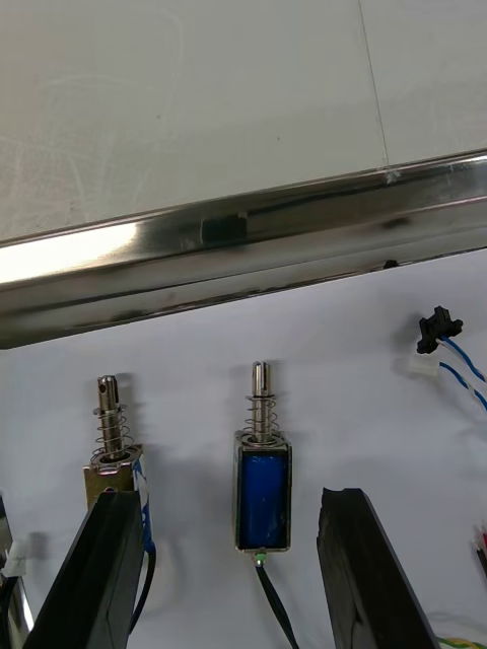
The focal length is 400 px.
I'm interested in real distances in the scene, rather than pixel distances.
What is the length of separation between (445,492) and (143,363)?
0.349 ft

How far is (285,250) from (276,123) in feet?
0.161

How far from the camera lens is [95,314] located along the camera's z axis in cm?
11.8

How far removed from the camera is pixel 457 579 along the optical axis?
13.0 cm

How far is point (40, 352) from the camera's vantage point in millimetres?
121

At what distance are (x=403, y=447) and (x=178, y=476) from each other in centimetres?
7.3

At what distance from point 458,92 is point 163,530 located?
0.169 meters

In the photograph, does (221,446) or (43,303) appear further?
(221,446)

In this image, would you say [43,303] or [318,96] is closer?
[43,303]

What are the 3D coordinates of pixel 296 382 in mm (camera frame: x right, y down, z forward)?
(20, 21, 125)

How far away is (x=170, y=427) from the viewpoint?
12.4cm

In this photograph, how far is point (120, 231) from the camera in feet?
0.297

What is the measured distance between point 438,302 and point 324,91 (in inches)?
3.00

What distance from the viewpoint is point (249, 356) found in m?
0.124

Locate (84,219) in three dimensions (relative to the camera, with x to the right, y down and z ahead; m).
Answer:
(-0.046, -0.029, 0.123)

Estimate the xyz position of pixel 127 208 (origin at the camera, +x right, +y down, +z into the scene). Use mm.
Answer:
(-33, -33, 123)

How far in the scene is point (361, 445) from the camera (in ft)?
0.417

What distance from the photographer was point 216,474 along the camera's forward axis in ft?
0.411

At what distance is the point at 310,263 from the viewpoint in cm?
11.7

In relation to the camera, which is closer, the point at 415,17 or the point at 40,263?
the point at 40,263
